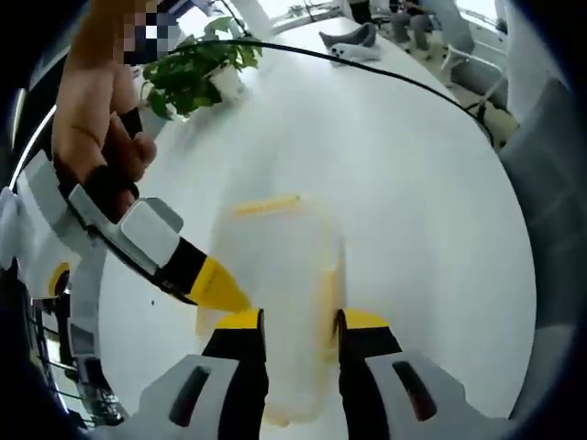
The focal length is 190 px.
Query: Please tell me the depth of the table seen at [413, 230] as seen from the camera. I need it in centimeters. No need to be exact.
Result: about 17 cm
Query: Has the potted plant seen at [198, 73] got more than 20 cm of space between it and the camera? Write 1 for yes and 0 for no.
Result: 1
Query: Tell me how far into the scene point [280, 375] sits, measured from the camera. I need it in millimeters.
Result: about 157 mm
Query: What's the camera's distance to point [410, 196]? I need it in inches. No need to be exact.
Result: about 7 in
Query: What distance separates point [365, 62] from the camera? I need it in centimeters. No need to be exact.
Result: about 34 cm
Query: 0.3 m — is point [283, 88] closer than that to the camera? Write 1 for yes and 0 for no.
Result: 0
